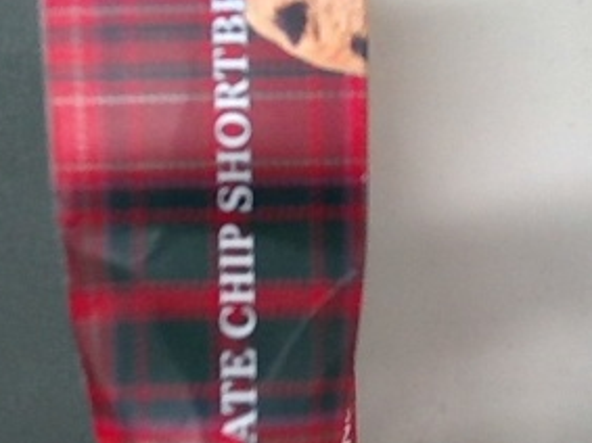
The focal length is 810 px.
Is point (x=434, y=379) less than 24 centimetres away from where the picture was taken? Return a boolean. Answer: true
Which of point (x=245, y=151) and point (x=379, y=241) is at the front, depth-wise? Answer: point (x=245, y=151)
Does this frame include the box? Return a boolean. Answer: true
